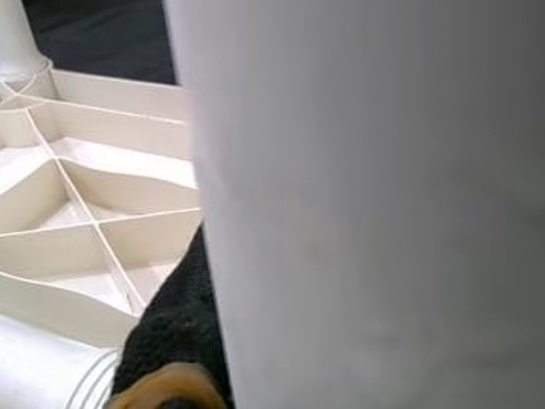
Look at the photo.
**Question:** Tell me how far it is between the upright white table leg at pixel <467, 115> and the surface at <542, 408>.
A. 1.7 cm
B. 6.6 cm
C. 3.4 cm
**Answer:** C.

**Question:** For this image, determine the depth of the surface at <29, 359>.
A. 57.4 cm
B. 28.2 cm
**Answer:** B.

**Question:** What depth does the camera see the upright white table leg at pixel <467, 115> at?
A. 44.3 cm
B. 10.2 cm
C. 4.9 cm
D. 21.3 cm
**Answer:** C.

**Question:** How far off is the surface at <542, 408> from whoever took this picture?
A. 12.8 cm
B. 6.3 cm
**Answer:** B.

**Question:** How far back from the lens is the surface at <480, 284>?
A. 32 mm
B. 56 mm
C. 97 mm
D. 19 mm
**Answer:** B.

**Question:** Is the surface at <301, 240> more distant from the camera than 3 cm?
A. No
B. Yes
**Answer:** B.

